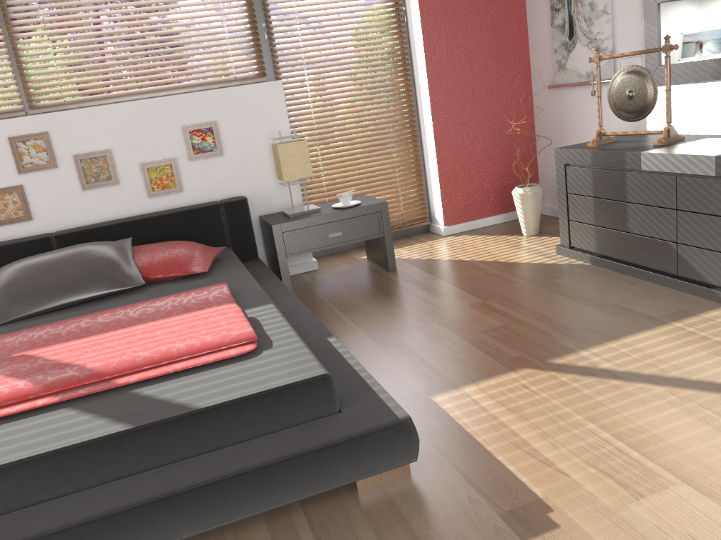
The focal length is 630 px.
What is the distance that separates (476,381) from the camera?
2283 mm

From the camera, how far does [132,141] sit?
3618 mm

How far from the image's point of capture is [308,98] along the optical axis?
4231mm

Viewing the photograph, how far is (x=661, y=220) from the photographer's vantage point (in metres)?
2.87

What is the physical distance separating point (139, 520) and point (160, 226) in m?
2.30

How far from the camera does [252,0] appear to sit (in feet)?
13.0

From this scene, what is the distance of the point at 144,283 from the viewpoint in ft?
9.83

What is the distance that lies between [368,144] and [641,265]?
203 cm

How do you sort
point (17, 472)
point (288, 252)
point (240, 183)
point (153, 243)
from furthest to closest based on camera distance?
point (240, 183), point (288, 252), point (153, 243), point (17, 472)

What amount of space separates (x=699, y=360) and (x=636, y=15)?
7.06 ft

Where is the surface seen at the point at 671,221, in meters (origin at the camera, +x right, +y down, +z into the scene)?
(1.38, -0.21, 2.81)

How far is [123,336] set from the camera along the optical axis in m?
2.22

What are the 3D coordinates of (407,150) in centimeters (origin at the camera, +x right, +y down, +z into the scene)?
(33, -84, 446)

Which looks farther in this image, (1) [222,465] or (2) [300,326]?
(2) [300,326]

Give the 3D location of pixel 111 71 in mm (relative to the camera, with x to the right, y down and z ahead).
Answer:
(-1473, -1181, 3755)

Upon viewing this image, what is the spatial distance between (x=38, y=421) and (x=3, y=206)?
2149mm

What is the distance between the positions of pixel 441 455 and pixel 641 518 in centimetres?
56

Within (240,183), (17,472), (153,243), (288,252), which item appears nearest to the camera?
(17,472)

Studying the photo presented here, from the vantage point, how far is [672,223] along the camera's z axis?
281 centimetres

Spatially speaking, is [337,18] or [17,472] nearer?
[17,472]

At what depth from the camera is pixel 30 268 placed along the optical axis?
292 centimetres

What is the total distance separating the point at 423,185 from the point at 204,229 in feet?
5.50

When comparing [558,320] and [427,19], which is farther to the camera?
[427,19]
